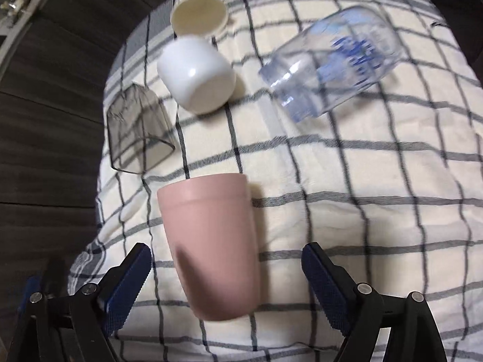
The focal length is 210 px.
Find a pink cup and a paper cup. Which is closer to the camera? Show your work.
Pink cup: at (211, 244), depth ≈ 13.5 cm
Paper cup: at (197, 14), depth ≈ 19.6 cm
Comparison: 13.5 < 19.6
Closer: pink cup
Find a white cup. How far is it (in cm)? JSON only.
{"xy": [197, 76], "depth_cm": 16.3}
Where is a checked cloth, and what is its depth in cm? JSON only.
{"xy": [343, 227], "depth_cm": 15.1}
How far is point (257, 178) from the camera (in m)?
0.19
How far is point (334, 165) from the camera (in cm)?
16.1
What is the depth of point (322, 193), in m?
0.16
